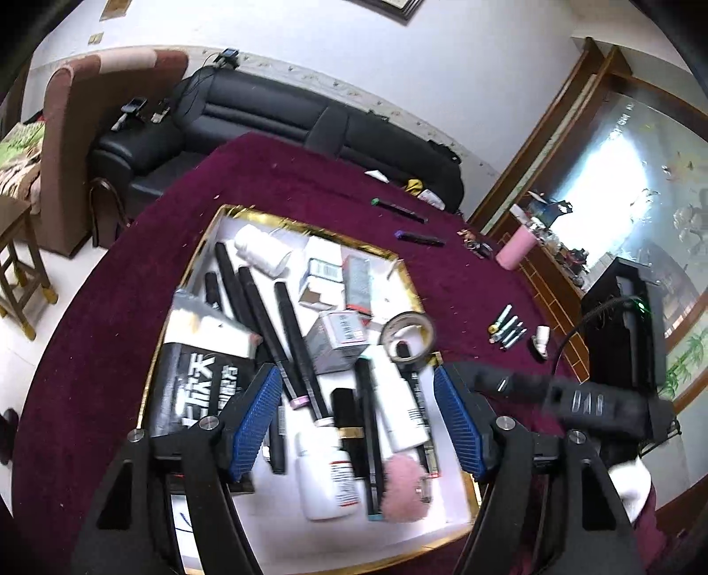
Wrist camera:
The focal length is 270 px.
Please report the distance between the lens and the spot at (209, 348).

Relative to the camera, the spot at (209, 348) sits at a depth of 137 millimetres.

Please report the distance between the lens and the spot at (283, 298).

Relative to the camera, the spot at (283, 298) sits at a depth of 238 millimetres.

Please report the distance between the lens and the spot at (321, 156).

Relative to the camera, the spot at (321, 156) sits at a depth of 602 millimetres.

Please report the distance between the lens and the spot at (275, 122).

Relative to the camera, the spot at (275, 122) sits at a depth of 1134 millimetres.

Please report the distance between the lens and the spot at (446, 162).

Relative to the camera, the spot at (446, 162) sits at a depth of 1482 millimetres.

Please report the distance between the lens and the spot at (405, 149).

Relative to the camera, the spot at (405, 149) sits at a depth of 1387 millimetres.

